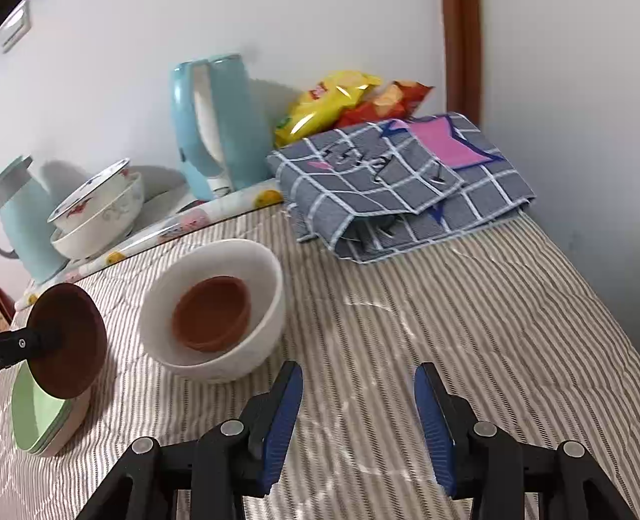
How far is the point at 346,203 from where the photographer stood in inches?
10.47

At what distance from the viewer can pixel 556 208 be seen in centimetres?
36.9

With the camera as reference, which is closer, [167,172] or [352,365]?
[352,365]

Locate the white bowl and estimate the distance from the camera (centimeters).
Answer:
(212,311), 24.0 centimeters

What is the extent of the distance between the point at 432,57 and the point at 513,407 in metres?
0.587

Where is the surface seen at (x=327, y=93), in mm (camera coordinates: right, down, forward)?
(4, -252, 419)

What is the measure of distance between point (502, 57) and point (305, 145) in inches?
14.58

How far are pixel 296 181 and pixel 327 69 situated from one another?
30.4cm

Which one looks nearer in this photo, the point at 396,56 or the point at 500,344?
the point at 500,344

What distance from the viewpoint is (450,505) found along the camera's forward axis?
0.429 feet

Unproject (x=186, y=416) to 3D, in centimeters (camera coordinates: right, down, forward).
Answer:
(-11.2, 12.1, 21.0)

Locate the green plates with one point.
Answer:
(34, 416)

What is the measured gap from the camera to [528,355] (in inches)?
7.49

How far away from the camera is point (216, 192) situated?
40.2cm

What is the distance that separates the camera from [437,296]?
0.819ft

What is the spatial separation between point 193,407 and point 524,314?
0.288 meters

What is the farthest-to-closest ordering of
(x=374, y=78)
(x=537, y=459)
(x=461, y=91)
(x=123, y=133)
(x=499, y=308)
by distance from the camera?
(x=461, y=91) → (x=123, y=133) → (x=374, y=78) → (x=499, y=308) → (x=537, y=459)

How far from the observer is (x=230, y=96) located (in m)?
0.353

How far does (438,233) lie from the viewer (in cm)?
30.0
